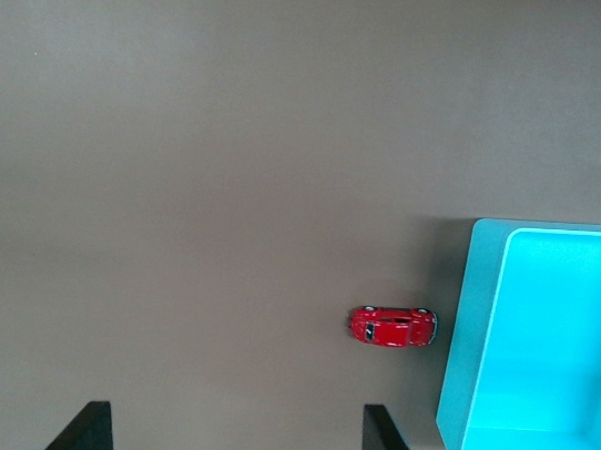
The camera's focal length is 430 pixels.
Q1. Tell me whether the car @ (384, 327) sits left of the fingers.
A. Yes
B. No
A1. B

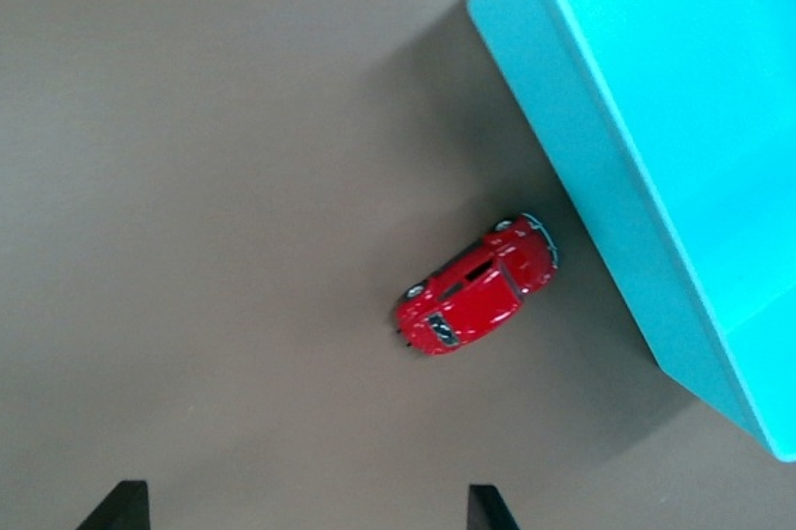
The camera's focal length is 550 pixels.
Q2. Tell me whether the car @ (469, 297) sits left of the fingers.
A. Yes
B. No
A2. B

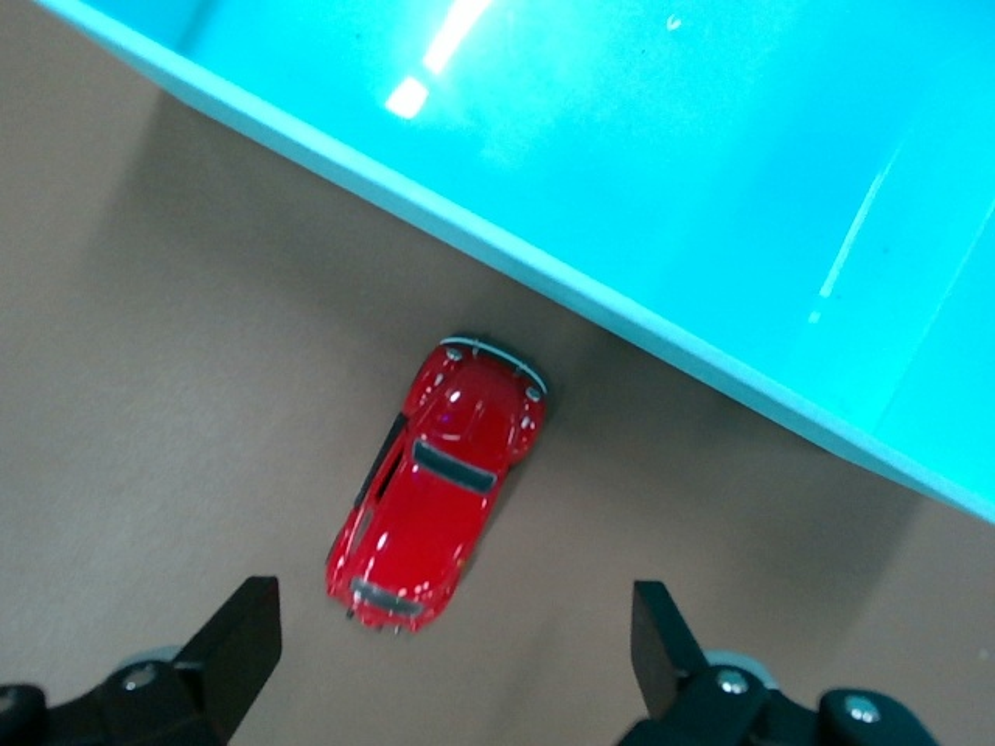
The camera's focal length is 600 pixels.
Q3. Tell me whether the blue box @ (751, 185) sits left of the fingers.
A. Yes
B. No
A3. B

